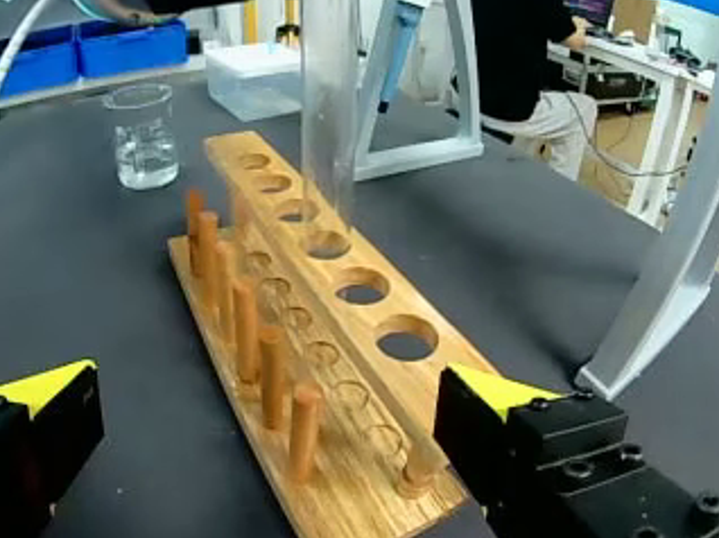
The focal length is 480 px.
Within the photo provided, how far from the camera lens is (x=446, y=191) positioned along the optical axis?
0.424 meters

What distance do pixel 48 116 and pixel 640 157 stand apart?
120.10 inches

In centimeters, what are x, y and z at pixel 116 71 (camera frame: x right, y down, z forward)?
(-87.7, -71.7, 147.0)

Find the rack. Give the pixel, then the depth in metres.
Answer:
[380,313], 0.171 metres

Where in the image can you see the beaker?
(139, 145)

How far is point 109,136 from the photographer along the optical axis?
48.7 centimetres

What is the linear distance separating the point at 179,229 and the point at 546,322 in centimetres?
27.5

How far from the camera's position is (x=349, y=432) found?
0.209m

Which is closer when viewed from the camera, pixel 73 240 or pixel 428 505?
pixel 428 505

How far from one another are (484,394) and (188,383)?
7.35 inches

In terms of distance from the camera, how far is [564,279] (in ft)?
1.085

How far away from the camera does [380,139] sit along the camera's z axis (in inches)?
20.14

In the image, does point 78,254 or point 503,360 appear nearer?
point 503,360

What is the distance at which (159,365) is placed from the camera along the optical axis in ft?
0.802

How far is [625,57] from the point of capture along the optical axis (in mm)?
1429

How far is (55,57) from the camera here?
4.283ft

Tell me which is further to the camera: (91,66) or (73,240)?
(91,66)

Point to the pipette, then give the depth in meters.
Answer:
(403, 14), 0.317 meters

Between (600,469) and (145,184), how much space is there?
0.413 metres

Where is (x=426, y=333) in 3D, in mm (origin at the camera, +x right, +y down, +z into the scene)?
(24, 23, 169)
